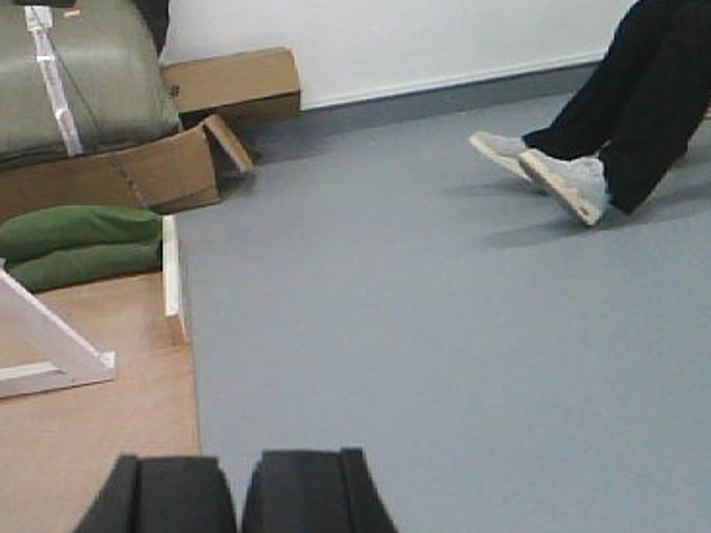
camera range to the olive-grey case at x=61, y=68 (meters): 2.74
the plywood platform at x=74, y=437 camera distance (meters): 1.81
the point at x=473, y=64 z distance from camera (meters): 3.56
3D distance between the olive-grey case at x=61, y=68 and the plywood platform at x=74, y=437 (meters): 1.34
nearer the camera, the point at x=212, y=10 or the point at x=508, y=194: point at x=508, y=194
